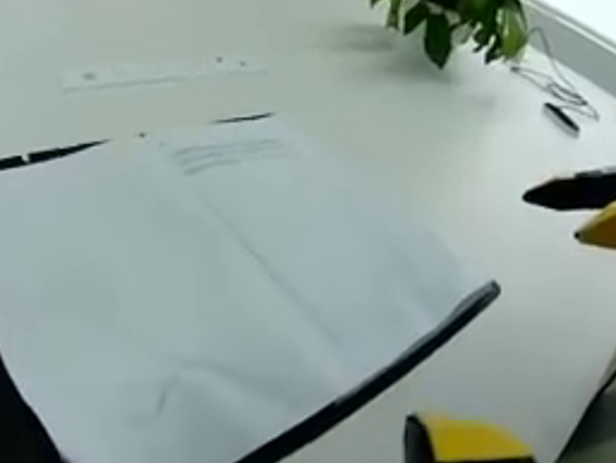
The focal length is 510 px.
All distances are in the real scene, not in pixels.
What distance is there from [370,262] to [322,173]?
0.124m

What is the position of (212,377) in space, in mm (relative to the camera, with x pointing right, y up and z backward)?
(-52, -84, -276)

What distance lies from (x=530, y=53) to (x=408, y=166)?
1.424 metres

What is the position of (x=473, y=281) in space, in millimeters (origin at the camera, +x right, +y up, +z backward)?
(140, -42, -406)

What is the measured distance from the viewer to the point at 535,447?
12.30 inches

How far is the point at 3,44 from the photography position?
0.548 meters

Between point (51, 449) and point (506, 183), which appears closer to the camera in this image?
point (51, 449)

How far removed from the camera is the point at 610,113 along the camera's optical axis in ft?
4.434

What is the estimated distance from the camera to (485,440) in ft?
0.317

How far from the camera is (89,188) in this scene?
37.1 centimetres

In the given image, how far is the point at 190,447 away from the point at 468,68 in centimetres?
107.5

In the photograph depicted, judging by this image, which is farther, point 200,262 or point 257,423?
point 200,262

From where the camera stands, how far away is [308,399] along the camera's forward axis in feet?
0.931

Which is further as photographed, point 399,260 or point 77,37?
point 77,37

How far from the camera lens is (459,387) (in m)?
0.338

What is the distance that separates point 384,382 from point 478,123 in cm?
58.6

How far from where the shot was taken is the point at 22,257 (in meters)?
0.298

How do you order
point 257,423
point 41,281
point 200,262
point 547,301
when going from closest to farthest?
1. point 257,423
2. point 41,281
3. point 200,262
4. point 547,301

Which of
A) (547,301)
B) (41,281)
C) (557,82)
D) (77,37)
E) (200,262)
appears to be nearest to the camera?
(41,281)

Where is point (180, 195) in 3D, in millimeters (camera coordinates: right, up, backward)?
(-102, 29, -396)

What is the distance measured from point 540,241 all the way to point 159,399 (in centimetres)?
46.0

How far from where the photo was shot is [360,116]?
25.90 inches

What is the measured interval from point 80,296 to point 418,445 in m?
0.250
